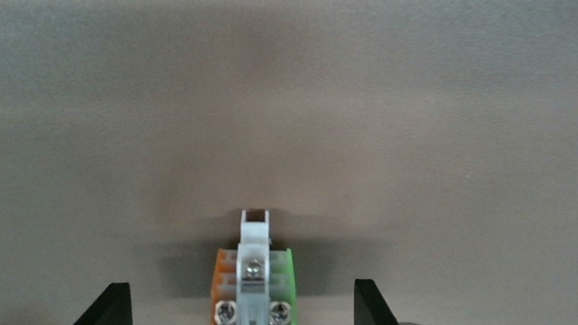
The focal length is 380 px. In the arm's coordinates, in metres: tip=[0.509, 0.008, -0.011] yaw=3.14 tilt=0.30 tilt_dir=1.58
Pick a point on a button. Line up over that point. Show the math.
Button: pixel (253, 299)
Where the gripper would land: (244, 289)
Error right in the image ≈ 0.006 m
Error up in the image ≈ 0.027 m, ignoring height (the point only appears below the landing spot because of the viewpoint)
Image right, in the arm's axes = (cos(yaw), sin(yaw)) = (cos(3.14), sin(3.14)) = (-1.000, 0.002)
Image up, in the arm's axes = (-sin(yaw), cos(yaw)) = (-0.002, -1.000)
Move = error right * image right + error up * image up = 0.006 * (-1.000, 0.002) + 0.027 * (-0.002, -1.000) = (-0.006, -0.027) m
Target = tip + move = (0.509, 0.008) + (-0.006, -0.027) = (0.503, -0.019) m
Distance to move = sqrt((-0.006)^2 + (-0.027)^2) = 0.028 m
Lined up to begin with (within 0.02 m)? 0.028 >= 0.02, so no
